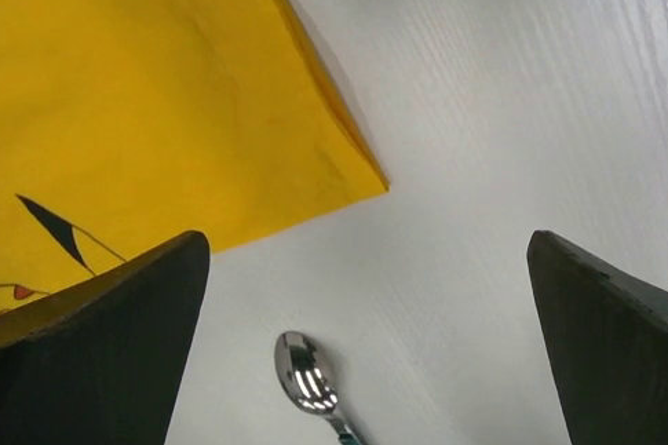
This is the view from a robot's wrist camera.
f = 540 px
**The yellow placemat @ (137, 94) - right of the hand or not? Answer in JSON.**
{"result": false}

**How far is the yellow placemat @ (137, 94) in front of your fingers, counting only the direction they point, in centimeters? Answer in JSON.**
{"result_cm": 11.7}

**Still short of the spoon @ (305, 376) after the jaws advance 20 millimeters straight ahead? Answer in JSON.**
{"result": true}

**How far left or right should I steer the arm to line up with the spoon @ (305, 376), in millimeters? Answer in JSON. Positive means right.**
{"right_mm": -45}

